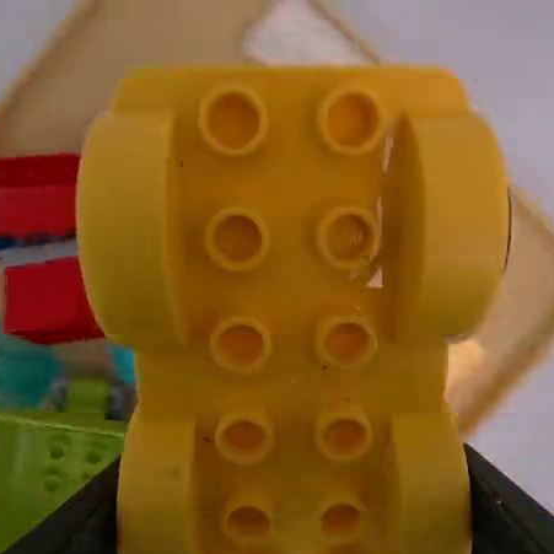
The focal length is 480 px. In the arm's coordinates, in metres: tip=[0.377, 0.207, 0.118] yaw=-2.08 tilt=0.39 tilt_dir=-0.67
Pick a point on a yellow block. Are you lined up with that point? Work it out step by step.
Yellow block: pixel (294, 457)
Spot straight below the gripper: (294, 473)
Error right in the picture ≈ -0.001 m
Error up in the picture ≈ 0.011 m
Picture right, in the arm's axes = (cos(yaw), sin(yaw)) = (cos(-2.08), sin(-2.08)) = (-0.487, -0.873)
Picture up, in the arm's axes = (-sin(yaw), cos(yaw)) = (0.873, -0.487)
Move = error right * picture right + error up * picture up = -0.001 * (-0.487, -0.873) + 0.011 * (0.873, -0.487) = (0.010, -0.004) m
Goal = tip + move = (0.377, 0.207) + (0.010, -0.004) = (0.387, 0.203) m
Length of the move = sqrt(0.010^2 + (-0.004)^2) = 0.011 m
Lined up (within 0.02 m)? 0.011 < 0.02, so yes
